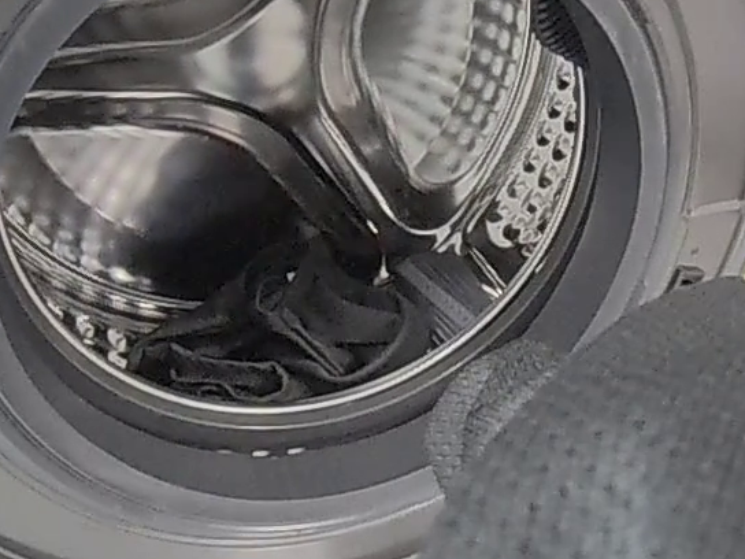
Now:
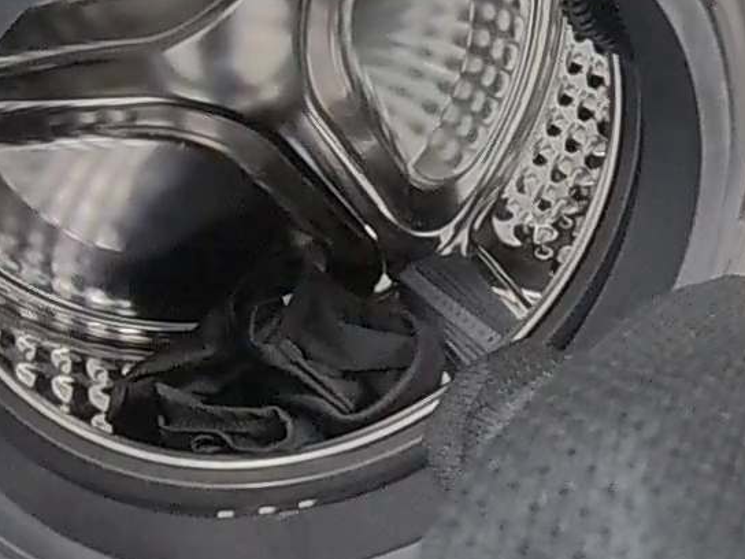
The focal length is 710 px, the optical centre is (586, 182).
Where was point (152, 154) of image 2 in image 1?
[177, 144]
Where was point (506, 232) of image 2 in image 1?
[496, 233]
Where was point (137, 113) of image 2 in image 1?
[165, 106]
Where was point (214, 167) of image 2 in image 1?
[233, 160]
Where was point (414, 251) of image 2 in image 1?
[411, 247]
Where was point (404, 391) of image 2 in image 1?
[389, 359]
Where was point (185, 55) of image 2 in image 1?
[212, 58]
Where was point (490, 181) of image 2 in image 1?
[485, 186]
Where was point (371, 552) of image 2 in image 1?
[353, 486]
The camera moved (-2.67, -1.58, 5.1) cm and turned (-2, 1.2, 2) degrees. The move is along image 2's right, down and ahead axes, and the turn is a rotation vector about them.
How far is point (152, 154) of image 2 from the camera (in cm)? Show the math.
In image 1: (177, 144)
Lens distortion: too large to triangulate
Depth ~ 43.4 cm
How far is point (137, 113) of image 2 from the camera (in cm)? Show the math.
In image 1: (165, 106)
Lens distortion: too large to triangulate
Depth ~ 40.9 cm
